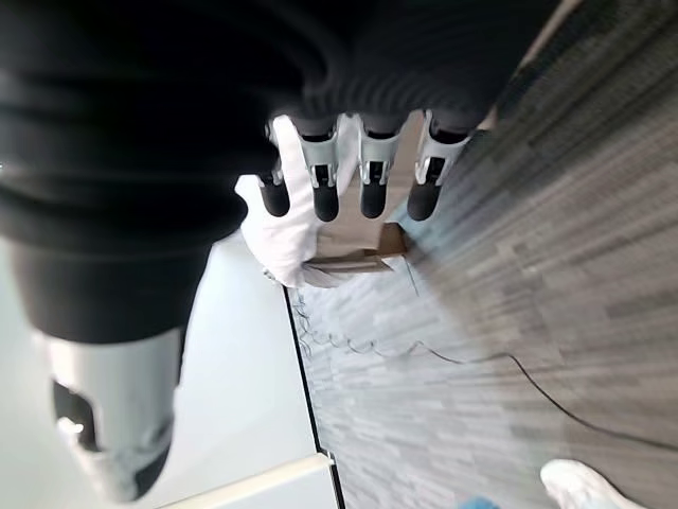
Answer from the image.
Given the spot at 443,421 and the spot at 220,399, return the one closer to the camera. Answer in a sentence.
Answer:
It's the spot at 443,421.
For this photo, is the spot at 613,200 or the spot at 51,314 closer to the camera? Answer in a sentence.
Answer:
The spot at 51,314 is closer.
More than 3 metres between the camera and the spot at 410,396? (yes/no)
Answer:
no
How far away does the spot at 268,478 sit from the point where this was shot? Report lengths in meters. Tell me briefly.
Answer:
Depth: 2.21 metres.
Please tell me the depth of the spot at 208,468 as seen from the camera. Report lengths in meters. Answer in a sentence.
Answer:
That's 2.26 metres.
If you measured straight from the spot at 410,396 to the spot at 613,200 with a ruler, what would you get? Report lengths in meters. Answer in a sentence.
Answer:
I get 0.87 metres.
